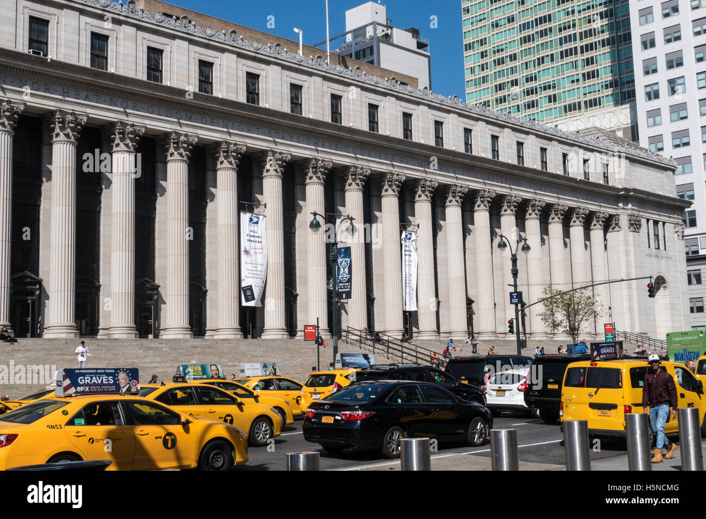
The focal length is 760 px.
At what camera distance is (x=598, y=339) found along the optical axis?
67.8 m

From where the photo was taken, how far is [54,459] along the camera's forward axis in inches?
483

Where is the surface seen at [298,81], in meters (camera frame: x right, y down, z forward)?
(-3.58, -11.69, 49.59)

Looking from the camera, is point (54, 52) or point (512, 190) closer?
point (54, 52)

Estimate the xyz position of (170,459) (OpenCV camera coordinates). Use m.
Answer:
(-3.24, 3.56, 13.48)

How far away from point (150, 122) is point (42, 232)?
8.42m

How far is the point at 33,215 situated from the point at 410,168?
26.4 m

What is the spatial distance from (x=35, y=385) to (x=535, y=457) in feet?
75.8

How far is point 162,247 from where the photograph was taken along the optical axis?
43000 millimetres

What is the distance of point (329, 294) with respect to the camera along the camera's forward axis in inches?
1987

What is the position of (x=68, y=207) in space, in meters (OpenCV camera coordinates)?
(-14.28, -2.63, 37.94)

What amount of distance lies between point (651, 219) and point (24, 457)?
241 feet

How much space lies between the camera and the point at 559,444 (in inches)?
714

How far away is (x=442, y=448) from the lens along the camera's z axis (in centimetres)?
1866

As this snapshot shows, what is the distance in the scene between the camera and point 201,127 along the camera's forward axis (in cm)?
4403

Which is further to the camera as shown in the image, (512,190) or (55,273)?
(512,190)

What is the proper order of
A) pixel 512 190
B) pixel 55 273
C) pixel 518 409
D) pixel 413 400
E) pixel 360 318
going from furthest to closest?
pixel 512 190 > pixel 360 318 > pixel 55 273 > pixel 518 409 > pixel 413 400

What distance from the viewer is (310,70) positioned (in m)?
50.1

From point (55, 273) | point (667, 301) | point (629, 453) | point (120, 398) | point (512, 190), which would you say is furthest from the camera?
point (667, 301)

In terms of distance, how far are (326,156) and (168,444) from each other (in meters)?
37.9

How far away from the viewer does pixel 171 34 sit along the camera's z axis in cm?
4372

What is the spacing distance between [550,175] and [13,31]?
44297mm
